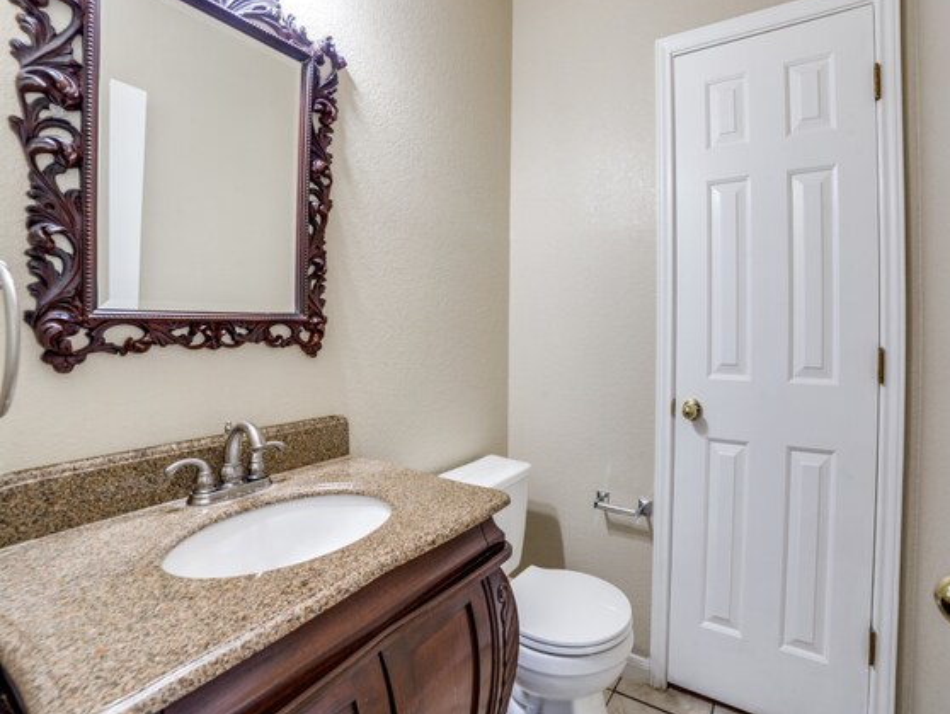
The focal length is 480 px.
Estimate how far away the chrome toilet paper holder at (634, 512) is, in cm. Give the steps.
Edges: (593, 499), (653, 511)
True size ≈ 21.3 cm
Apparent size = √((653 − 593)² + (511 − 499)²) = 61 px
Distance = focal length × true size ÷ apparent size = 480 × 21.3 ÷ 61 = 167.6 cm
